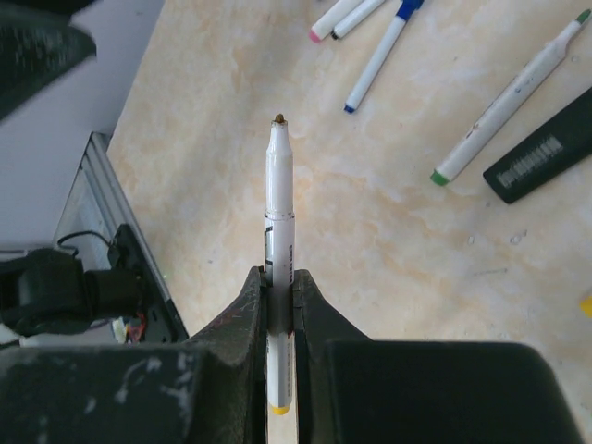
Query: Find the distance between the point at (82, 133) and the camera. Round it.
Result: 24 in.
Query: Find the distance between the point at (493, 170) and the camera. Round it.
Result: 8 in.
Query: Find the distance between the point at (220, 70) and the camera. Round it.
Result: 15 in.
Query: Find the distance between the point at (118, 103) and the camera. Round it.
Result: 24 in.
